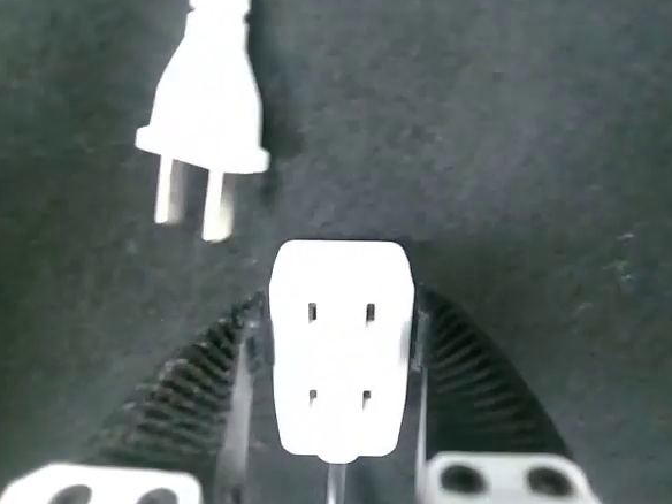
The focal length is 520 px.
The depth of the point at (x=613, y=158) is 108 mm.
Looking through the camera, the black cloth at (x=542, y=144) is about 108 mm away.
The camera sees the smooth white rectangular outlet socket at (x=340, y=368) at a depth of 121 mm.
